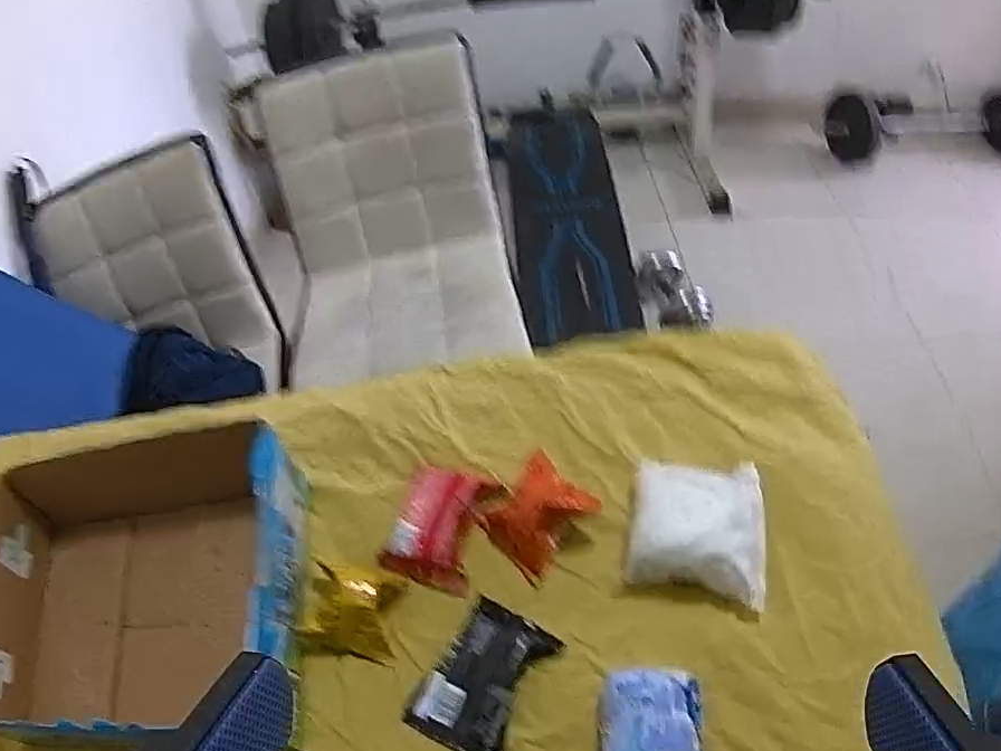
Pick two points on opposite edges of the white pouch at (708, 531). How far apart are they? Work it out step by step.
Real span ≈ 10.7 cm
Edge pixels: (631, 523), (764, 538)
Apparent span = √((764 − 631)² + (538 − 523)²) = 134 px
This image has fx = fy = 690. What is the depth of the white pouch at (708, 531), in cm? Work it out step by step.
Depth = focal length × real span ÷ apparent span = 690 × 10.7 ÷ 134 = 55.1 cm
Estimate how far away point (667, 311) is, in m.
1.65
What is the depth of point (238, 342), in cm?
117.1
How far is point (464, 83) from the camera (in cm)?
105.6
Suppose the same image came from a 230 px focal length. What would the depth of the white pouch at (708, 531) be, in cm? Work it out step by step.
Depth = focal length × real span ÷ apparent span = 230 × 10.7 ÷ 134 = 18.4 cm
